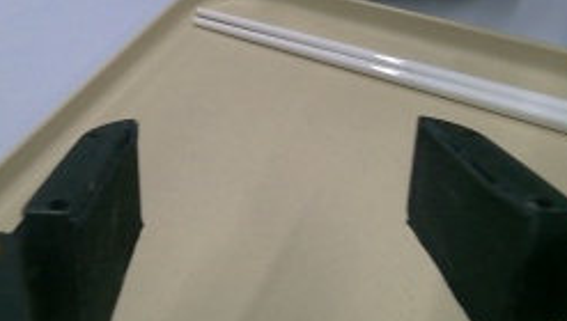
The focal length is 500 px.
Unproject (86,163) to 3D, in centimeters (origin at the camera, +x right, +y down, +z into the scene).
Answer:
(-3.3, 0.1, 8.0)

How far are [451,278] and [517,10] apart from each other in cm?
21.2

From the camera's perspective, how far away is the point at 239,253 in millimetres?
177

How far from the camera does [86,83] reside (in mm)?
214

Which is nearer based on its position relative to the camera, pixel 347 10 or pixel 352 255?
pixel 352 255

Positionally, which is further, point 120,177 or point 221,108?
point 221,108

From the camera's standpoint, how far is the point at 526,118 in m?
0.21

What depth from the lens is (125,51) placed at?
22.9 centimetres

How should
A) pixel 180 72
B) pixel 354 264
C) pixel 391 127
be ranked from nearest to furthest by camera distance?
pixel 354 264, pixel 391 127, pixel 180 72

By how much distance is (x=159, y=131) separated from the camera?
8.28 inches

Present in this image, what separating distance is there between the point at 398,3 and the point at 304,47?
6.3 centimetres

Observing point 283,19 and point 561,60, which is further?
point 283,19

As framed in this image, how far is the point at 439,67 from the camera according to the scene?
0.759 feet

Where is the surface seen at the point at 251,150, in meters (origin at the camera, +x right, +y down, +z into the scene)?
(-0.014, -0.004, 0.205)

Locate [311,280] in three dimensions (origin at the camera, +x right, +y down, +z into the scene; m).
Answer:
(0.008, 0.040, 0.171)

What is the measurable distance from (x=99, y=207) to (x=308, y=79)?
6.60 inches

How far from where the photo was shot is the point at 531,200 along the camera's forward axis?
7.6cm

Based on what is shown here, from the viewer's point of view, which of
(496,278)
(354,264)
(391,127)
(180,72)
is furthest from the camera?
(180,72)

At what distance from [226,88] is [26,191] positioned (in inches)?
3.79

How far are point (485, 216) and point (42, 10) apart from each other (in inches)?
10.72

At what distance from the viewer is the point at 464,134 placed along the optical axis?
97 mm

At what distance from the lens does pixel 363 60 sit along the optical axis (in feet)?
0.77

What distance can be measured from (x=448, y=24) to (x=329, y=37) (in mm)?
55
